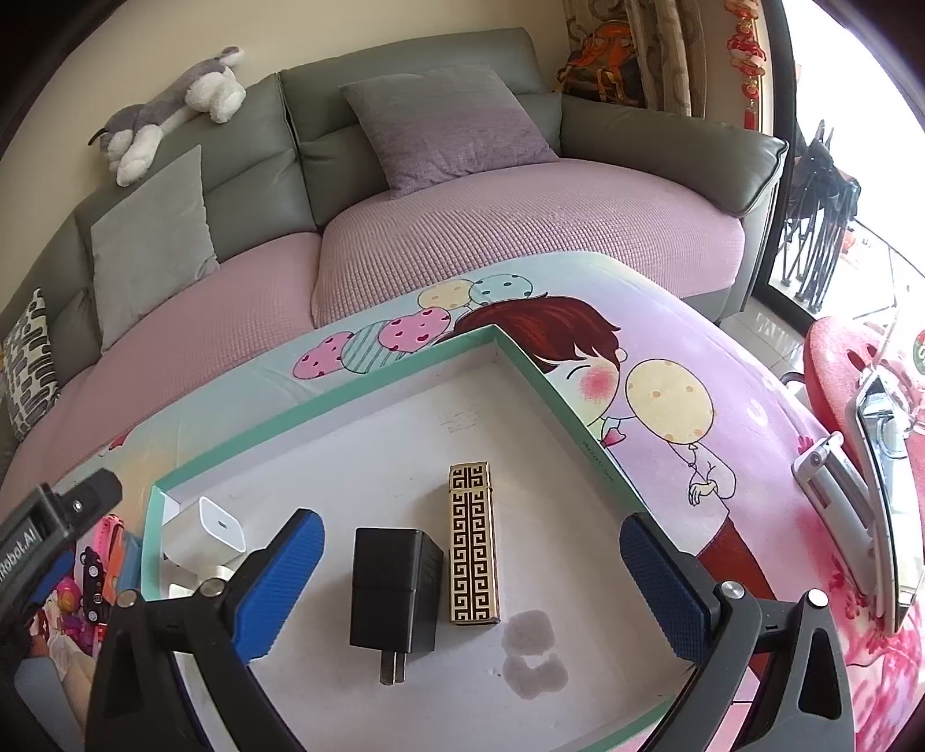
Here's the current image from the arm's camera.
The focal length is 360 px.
[request] Seen from the camera, in which direction would pushing the gold patterned lighter sideways first bring it nearer to the white charger @ <211, 533>: left or right?
[reply] left
[request] Dragging a cursor across the photo from the right edge to the left edge, which would it pass first, the gold patterned lighter or the white charger @ <211, 533>?
[reply] the gold patterned lighter
